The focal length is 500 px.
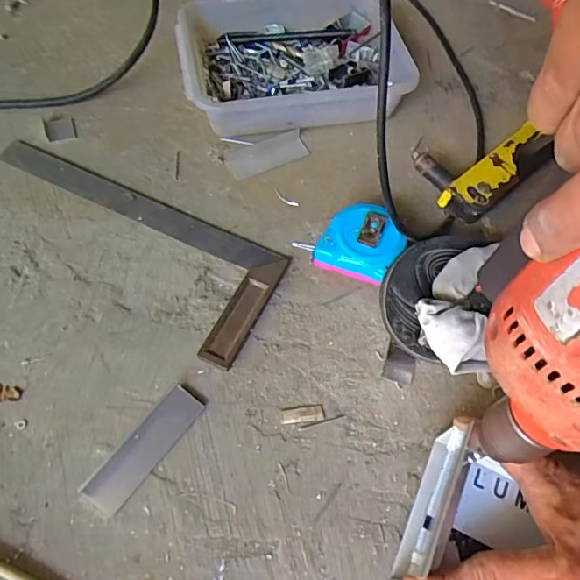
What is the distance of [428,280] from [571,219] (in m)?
0.251

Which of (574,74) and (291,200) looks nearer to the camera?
(574,74)

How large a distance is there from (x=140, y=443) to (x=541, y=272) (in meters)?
0.289

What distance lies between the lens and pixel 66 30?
0.575 metres

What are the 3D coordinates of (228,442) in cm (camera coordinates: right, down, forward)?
(-4.5, 11.1, 36.8)

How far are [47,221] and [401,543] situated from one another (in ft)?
1.274

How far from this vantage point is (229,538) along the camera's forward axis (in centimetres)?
33.7

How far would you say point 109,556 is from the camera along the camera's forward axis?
32.9 centimetres

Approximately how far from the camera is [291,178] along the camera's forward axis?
493mm

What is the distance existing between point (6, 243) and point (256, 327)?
0.754ft

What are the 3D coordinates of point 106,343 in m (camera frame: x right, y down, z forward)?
(-0.145, 0.042, 0.398)

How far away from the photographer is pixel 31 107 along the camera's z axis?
51.0 centimetres

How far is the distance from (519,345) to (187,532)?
25.3 centimetres

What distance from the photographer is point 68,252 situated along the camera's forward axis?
436 millimetres

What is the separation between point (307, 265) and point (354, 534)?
0.215m

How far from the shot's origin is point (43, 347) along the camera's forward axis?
39.3cm

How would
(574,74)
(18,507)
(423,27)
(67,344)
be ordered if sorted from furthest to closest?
(423,27), (67,344), (18,507), (574,74)

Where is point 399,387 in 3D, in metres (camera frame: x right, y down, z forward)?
(0.085, 0.076, 0.392)

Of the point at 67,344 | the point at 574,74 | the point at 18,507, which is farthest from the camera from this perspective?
the point at 67,344

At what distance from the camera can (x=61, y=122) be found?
50.7 centimetres

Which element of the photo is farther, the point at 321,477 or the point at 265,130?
the point at 265,130

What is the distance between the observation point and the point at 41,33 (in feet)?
1.854

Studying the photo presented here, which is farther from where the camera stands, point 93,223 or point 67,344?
point 93,223
